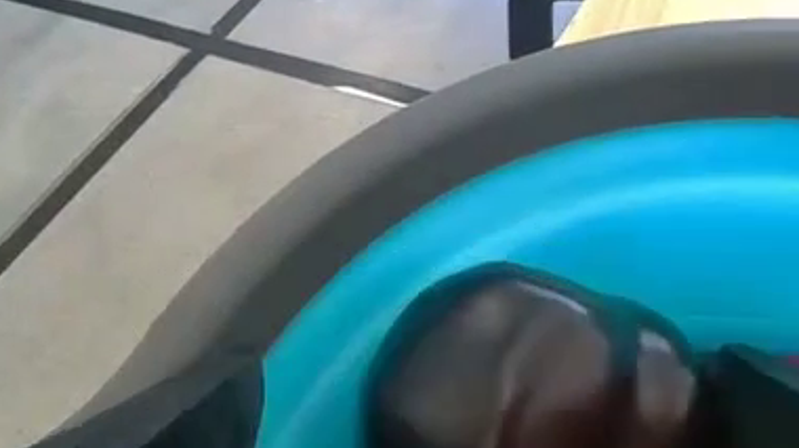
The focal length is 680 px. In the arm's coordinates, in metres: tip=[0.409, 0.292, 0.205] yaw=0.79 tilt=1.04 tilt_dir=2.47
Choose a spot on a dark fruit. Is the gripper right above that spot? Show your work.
Dark fruit: at (530, 430)
Spot straight below the gripper: (502, 376)
Error right in the image ≈ 0.003 m
Error up in the image ≈ -0.012 m
Image right, in the arm's axes = (cos(yaw), sin(yaw)) = (cos(0.79), sin(0.79)) = (0.704, 0.710)
Image up, in the arm's axes = (-sin(yaw), cos(yaw)) = (-0.710, 0.704)
Move = error right × image right + error up × image up = 0.003 × (0.704, 0.710) + (-0.012) × (-0.710, 0.704) = (0.011, -0.006) m
Target = tip + move = (0.409, 0.292) + (0.011, -0.006) = (0.420, 0.286) m
Length of the move = √(0.011² + (-0.006)²) = 0.013 m
Lined up (within 0.02 m)? 0.013 < 0.02, so yes
